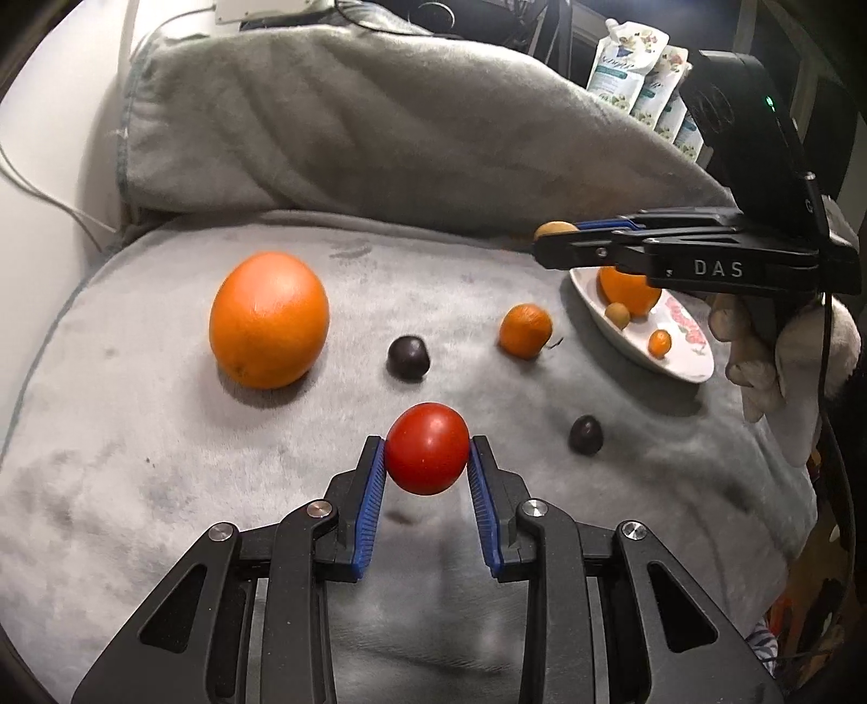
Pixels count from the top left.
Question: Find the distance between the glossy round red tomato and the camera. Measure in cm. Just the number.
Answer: 10.3

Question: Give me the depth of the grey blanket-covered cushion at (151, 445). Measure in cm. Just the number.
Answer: 12.0

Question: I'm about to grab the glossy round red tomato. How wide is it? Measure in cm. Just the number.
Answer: 2.8

